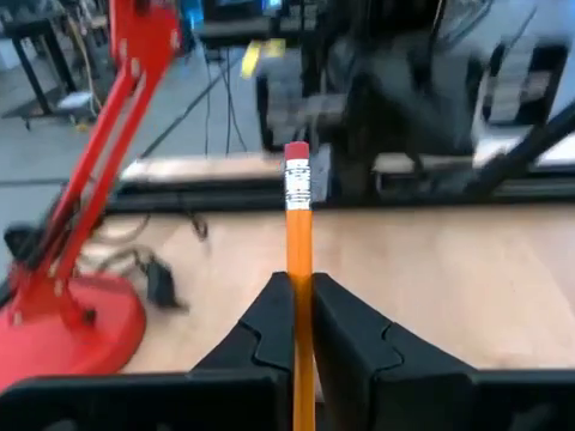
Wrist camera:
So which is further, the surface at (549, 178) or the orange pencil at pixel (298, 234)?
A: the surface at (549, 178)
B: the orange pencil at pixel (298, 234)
A

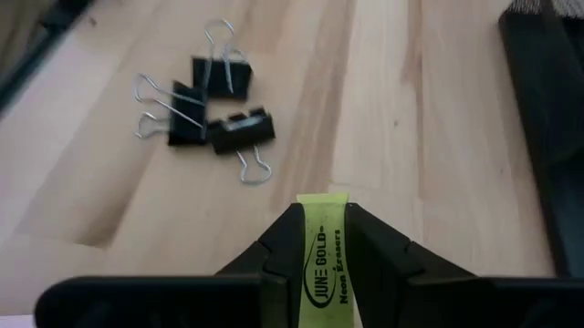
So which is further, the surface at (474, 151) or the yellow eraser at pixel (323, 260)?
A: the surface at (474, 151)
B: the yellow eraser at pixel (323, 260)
A

